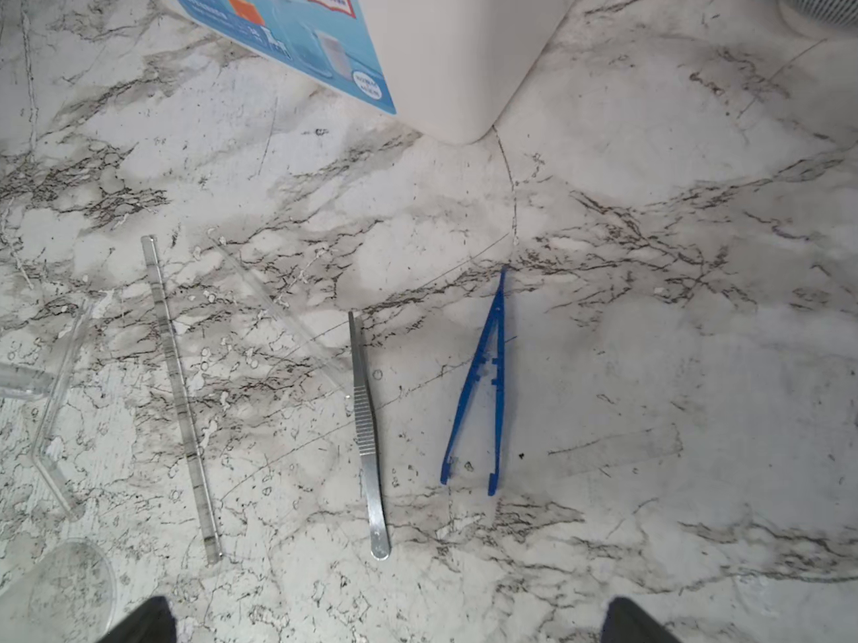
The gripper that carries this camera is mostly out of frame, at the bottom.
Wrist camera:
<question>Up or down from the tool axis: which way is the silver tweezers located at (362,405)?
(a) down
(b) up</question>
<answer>(a)</answer>
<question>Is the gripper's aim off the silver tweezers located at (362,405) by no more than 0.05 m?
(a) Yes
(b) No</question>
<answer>(a)</answer>
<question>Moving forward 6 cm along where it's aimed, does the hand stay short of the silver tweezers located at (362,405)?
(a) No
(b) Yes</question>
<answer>(b)</answer>
